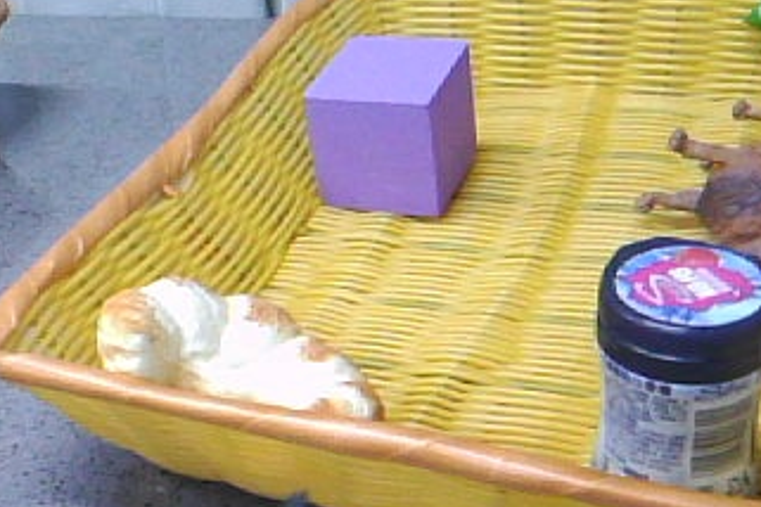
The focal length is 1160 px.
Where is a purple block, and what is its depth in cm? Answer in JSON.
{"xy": [394, 124], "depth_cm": 50.9}
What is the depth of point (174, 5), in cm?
84.1
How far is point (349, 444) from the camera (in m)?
0.327
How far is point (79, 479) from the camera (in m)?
0.420
